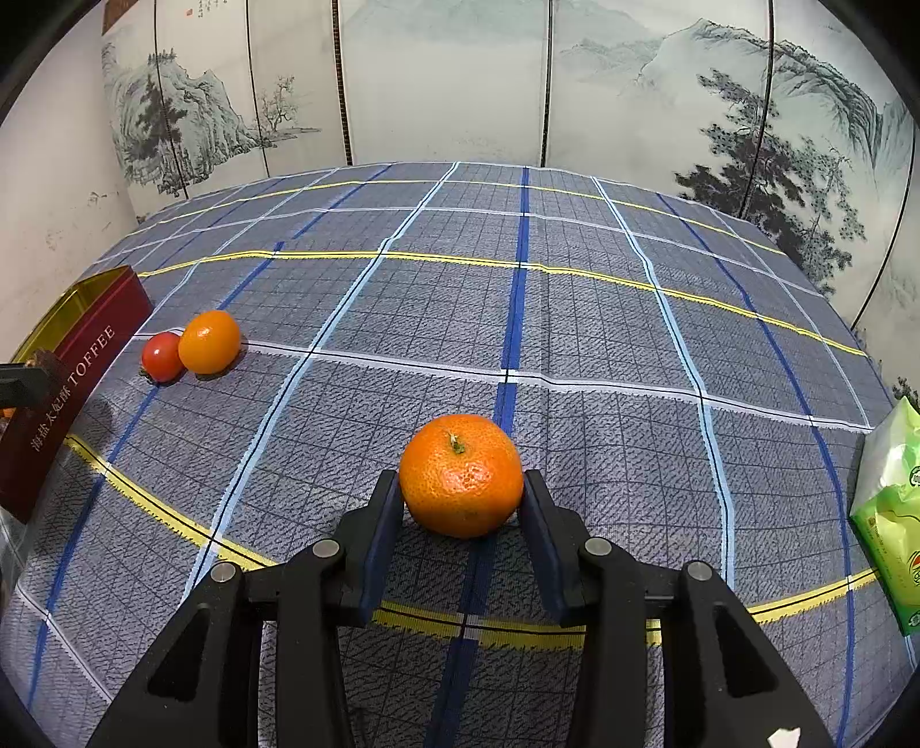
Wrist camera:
sensor-to-mandarin distance (centimetres) = 9.6
viewer distance to the grey checked tablecloth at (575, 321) (centimetres) = 19.0
estimated width of the mandarin (centimetres) = 3.7
